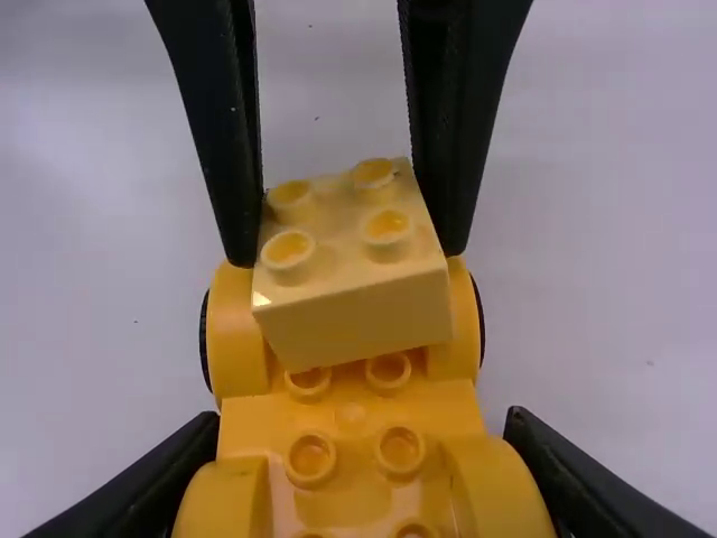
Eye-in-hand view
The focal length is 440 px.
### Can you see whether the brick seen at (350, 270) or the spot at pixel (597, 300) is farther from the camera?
Looks like the spot at pixel (597, 300).

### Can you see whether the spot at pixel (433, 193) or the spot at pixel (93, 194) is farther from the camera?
Looks like the spot at pixel (93, 194).

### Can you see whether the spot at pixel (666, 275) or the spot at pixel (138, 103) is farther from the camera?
Looks like the spot at pixel (138, 103).

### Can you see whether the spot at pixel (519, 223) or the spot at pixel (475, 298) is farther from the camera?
Looks like the spot at pixel (519, 223).

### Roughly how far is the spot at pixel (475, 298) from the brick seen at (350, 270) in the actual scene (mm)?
Around 33 millimetres, point to point.

